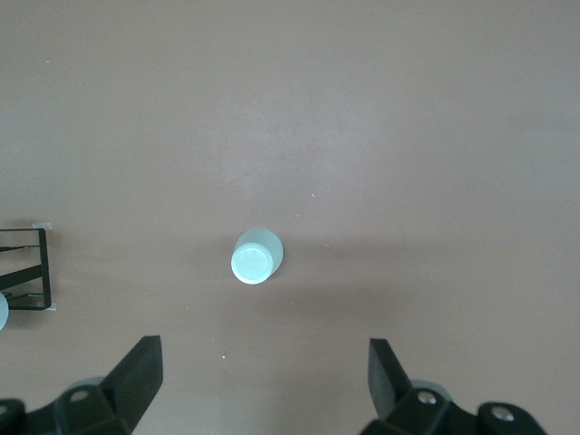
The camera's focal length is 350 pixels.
The pale mint cup @ (256, 256) lies ahead of the gripper tips, along the gripper axis, by 30.1 cm.
Centering the tool tip on the pale mint cup @ (256, 256) calls for a sideways translation of 3.4 cm left.
